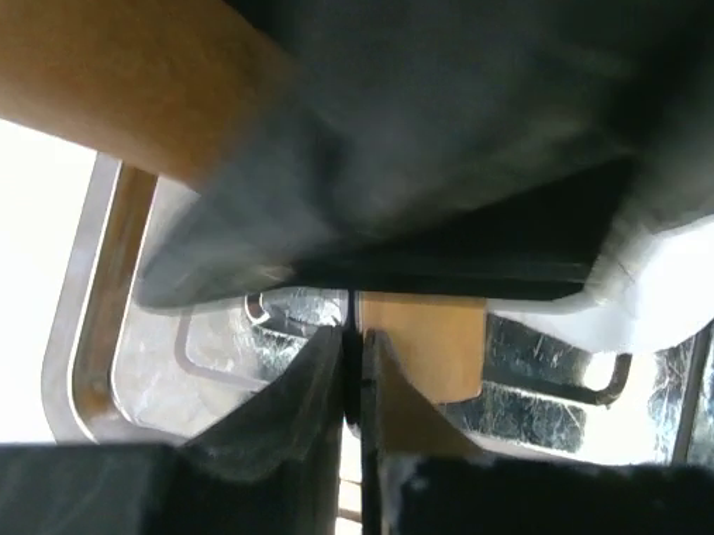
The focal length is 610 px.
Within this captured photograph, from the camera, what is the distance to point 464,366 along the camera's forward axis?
15.1 centimetres

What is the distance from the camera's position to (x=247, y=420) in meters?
0.084

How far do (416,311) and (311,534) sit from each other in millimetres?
70

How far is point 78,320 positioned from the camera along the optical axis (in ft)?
0.749

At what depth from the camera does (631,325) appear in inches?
7.74

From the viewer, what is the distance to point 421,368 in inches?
5.63

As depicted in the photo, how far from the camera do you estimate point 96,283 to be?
228 mm

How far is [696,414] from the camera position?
0.194 meters

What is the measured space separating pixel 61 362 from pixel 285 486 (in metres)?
0.201

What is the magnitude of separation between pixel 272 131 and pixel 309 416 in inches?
1.67

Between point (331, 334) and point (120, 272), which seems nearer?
point (331, 334)

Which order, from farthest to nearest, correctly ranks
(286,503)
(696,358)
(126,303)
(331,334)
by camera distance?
(126,303) > (696,358) > (331,334) > (286,503)

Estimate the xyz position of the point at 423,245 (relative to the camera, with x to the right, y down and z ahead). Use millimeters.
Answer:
(9, -3, 86)

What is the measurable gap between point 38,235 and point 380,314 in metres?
0.160

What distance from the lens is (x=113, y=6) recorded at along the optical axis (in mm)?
63

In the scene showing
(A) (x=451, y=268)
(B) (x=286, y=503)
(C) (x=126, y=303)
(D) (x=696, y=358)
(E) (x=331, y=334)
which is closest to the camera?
(B) (x=286, y=503)

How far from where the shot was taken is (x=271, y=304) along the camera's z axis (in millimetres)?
219

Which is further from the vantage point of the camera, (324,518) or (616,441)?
(616,441)

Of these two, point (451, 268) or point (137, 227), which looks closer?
point (451, 268)

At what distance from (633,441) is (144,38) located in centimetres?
19.1

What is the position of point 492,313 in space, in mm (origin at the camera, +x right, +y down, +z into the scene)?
(46, 15, 204)

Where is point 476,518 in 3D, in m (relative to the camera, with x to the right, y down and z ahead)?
(0.006, 0.013, 0.031)
